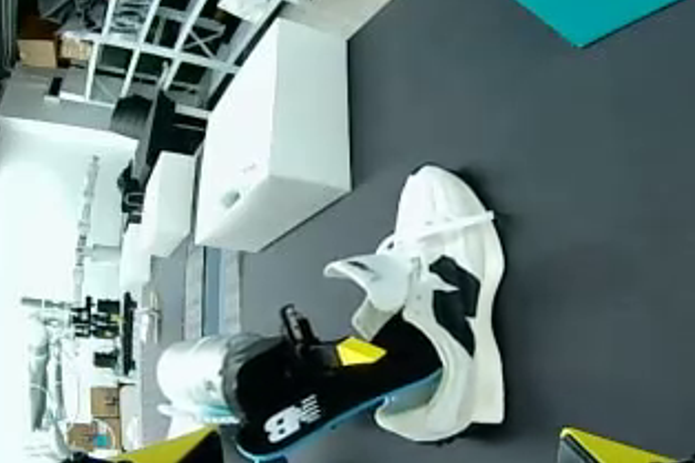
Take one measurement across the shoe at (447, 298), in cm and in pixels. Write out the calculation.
Actual size ≈ 14.9 cm
Opposite edges: (357, 330), (499, 281)
Size in pixels = √((499 − 357)² + (330 − 281)²) = 150 px
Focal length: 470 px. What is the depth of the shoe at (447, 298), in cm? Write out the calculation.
Depth = focal length × actual size / size in pixels = 470 × 14.9 / 150 = 46.7 cm
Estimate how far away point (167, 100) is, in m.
3.359
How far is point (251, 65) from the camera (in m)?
0.803
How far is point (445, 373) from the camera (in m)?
0.419
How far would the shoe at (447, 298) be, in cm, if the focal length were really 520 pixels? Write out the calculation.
Depth = focal length × actual size / size in pixels = 520 × 14.9 / 150 = 51.7 cm
